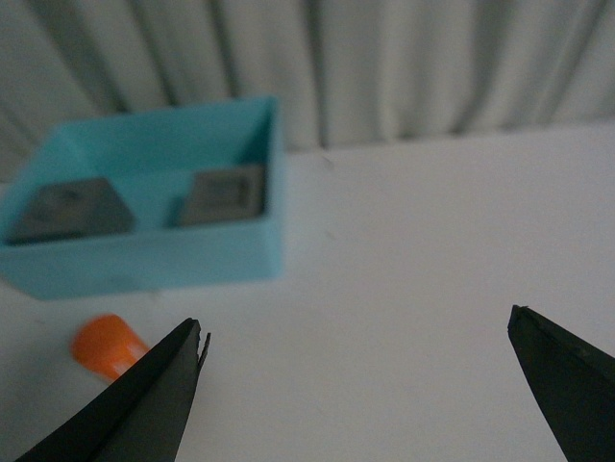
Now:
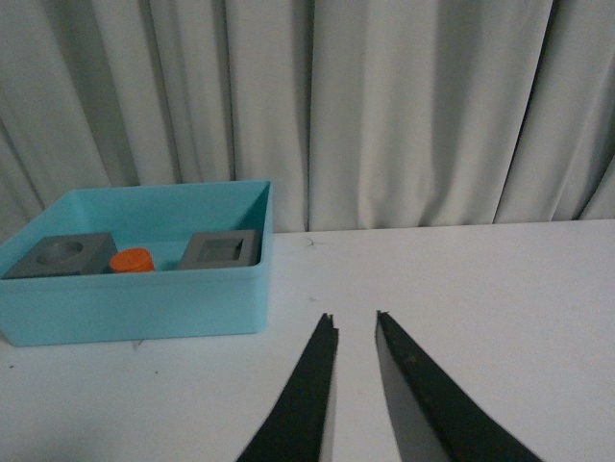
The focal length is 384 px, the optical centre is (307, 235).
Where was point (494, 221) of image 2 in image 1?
[544, 120]
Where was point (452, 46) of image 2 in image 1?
out of view
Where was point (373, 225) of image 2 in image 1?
[397, 136]
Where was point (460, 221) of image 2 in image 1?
[503, 123]
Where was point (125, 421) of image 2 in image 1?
hidden
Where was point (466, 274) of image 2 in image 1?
[503, 195]
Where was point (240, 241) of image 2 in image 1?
[244, 181]
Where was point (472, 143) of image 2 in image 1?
[523, 29]
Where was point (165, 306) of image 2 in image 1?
[174, 261]
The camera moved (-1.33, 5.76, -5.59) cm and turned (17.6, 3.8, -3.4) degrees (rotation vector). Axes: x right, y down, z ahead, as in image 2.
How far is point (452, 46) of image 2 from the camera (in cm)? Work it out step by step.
Match in image 1: out of view, so can't triangulate
Depth ~ 51.5 cm
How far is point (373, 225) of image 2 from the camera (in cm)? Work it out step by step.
Match in image 1: (397, 136)
Lens distortion: small
With the camera's turn undone = (397, 136) rotated by (-17.6, -3.8, 3.4) degrees = (370, 261)
Parallax in y = 261 - 225 = 36 px
Pixels from centre = 261 - 235 = 26 px
Depth = (focal length * move down - pixels from centre * move ahead) / parallax = (384 * 5.76 - 26 * (-5.59)) / 36 = (2211.84 - (-145.34)) / 36 = 2357.18 / 36 = 65.5 cm
